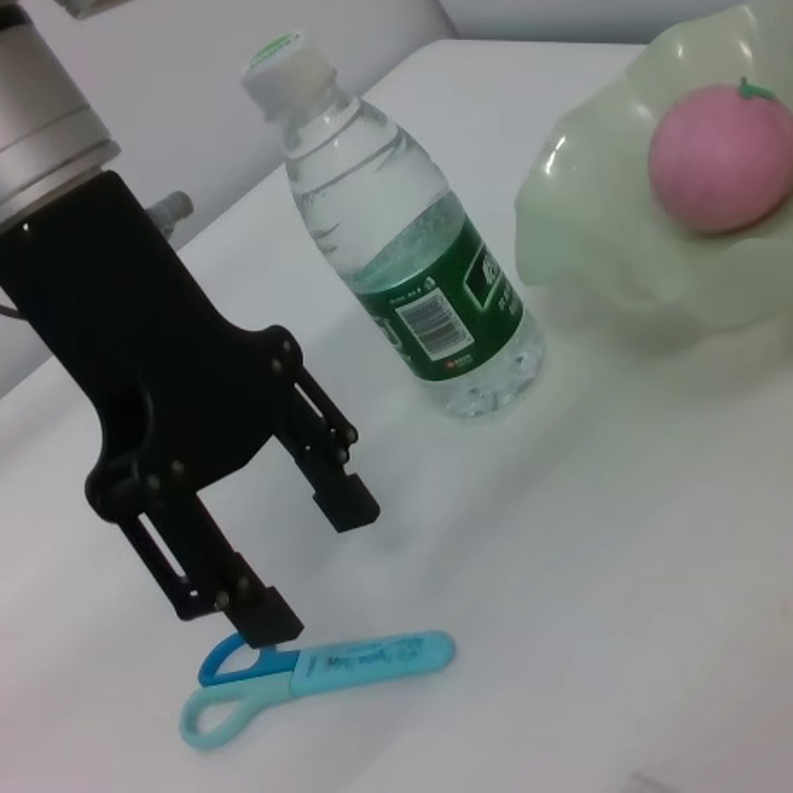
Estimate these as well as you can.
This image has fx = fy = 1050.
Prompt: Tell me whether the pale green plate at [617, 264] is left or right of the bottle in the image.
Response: Right

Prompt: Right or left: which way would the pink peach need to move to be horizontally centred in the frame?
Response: Left

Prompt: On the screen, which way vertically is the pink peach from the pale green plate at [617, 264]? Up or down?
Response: Up

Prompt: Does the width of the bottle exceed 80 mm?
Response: No

